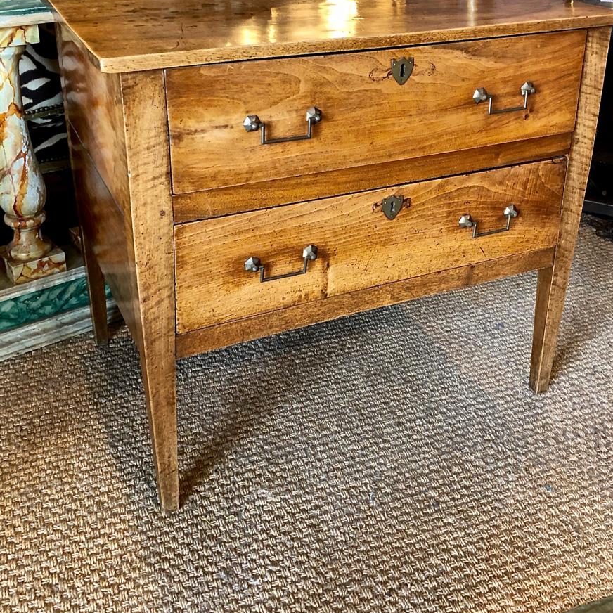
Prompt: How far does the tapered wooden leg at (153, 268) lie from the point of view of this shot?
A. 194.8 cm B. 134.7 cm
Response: A

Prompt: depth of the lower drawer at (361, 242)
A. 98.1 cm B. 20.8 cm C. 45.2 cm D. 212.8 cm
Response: D

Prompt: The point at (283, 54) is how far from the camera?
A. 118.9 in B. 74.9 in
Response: B

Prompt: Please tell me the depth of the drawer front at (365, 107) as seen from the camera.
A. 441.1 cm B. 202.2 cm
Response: B

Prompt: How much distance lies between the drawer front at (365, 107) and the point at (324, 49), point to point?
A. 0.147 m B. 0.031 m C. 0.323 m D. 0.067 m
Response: A

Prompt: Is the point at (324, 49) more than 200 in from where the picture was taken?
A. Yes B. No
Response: B

